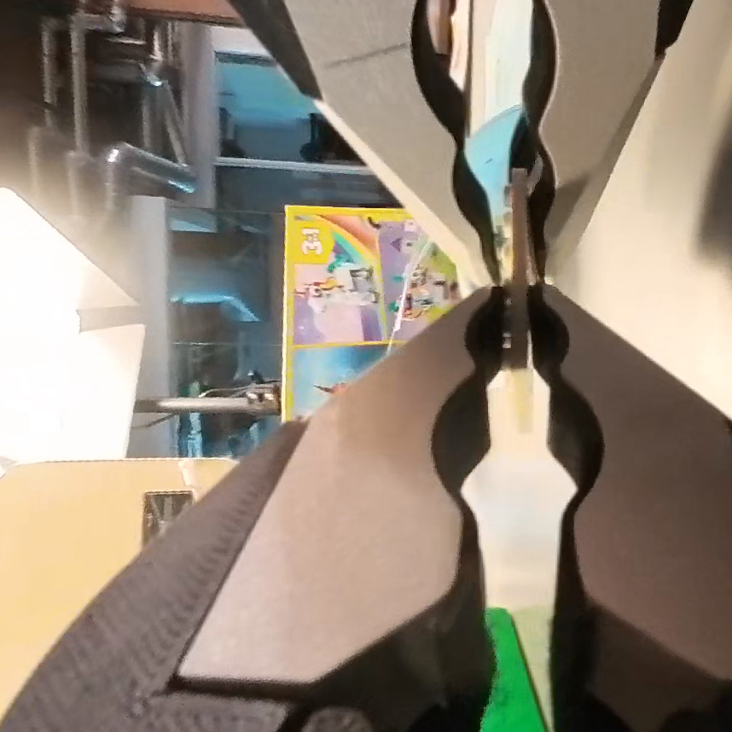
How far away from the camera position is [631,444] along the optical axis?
8.6 centimetres

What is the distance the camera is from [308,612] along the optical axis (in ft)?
0.240

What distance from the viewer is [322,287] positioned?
0.543 meters

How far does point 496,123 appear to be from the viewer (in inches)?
11.79

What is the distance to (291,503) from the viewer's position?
0.285 feet

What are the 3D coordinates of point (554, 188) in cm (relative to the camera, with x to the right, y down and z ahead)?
(4.0, -3.7, 13.6)

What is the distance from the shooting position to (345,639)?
70mm

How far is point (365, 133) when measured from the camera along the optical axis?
0.437ft

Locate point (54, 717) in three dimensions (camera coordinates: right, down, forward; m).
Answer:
(-0.026, 0.031, 0.069)

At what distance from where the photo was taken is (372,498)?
0.086m

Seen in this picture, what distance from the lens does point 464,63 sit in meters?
0.633

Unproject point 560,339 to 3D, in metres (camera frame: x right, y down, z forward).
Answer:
(0.035, -0.004, 0.114)
